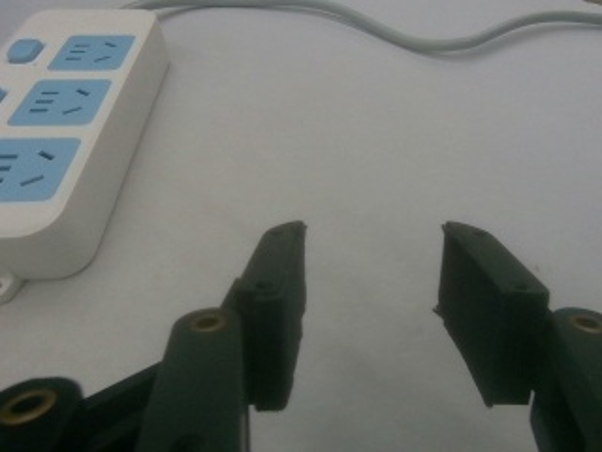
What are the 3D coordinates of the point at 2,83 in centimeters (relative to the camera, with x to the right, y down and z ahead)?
(-13.5, -6.5, 19.8)

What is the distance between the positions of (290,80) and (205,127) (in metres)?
0.061

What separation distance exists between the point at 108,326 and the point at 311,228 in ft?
0.277

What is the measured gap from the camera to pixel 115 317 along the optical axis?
15.5 cm

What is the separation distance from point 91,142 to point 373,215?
119mm

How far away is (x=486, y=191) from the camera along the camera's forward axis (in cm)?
18.6

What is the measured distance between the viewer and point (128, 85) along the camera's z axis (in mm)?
203

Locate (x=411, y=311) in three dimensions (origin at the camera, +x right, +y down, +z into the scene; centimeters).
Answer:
(4.1, 3.2, 15.1)

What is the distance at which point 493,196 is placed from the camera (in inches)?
7.25

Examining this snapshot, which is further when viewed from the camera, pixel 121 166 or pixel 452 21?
pixel 452 21

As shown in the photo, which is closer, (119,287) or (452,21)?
(119,287)

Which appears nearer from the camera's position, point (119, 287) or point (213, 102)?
point (119, 287)

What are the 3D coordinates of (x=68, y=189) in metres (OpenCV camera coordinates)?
(-0.083, -0.013, 0.155)

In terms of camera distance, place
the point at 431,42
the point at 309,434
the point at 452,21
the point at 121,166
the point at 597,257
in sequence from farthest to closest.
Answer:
the point at 452,21, the point at 431,42, the point at 121,166, the point at 597,257, the point at 309,434

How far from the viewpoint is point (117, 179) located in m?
0.189

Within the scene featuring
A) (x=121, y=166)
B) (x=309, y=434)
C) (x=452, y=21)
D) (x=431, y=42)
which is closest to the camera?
(x=309, y=434)

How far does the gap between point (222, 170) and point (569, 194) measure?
166 millimetres

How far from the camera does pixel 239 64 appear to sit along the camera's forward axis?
10.09 inches

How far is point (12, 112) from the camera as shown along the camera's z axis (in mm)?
185

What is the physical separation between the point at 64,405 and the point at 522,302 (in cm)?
7.1

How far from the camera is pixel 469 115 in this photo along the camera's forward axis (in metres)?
0.221

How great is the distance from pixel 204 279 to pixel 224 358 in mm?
105

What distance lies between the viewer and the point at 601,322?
2.49 inches
